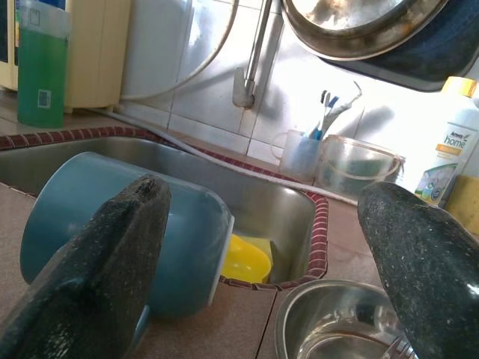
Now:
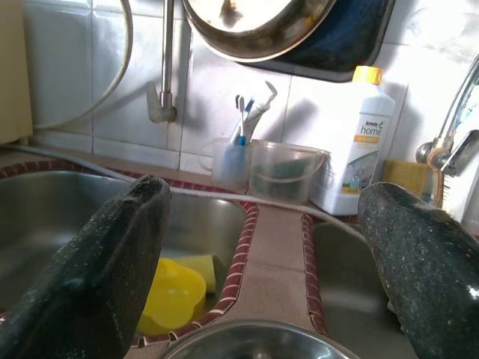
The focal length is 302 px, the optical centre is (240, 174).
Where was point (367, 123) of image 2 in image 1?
[452, 133]
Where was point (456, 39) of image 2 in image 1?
out of view
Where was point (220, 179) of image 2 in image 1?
[289, 168]
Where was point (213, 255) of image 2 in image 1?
[270, 240]
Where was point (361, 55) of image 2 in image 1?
[456, 66]
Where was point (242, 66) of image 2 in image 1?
[326, 64]
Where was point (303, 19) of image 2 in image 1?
[400, 26]
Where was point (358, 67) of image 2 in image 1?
[450, 78]
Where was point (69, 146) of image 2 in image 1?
[147, 119]
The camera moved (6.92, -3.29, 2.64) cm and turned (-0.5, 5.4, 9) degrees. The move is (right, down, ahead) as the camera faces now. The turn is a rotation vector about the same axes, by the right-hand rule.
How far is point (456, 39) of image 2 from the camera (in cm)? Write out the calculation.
Match in image 1: out of view, so can't triangulate
Depth by eye ≈ 47.0 cm
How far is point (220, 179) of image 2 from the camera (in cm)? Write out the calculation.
Match in image 1: (289, 168)
Lens distortion: small
With the camera's turn undone = (289, 168) rotated by (0.5, -5.4, -9) degrees = (259, 160)
Parallax in x = 259 - 220 = 39 px
Pixels from centre = 259 - 240 = 19 px
Depth = (focal length × move right - pixels from centre × move ahead) / parallax = (302 × 6.92 - 19 × 2.64) / 39 = (2089.84 - 50.16) / 39 = 2039.68 / 39 = 52.3 cm
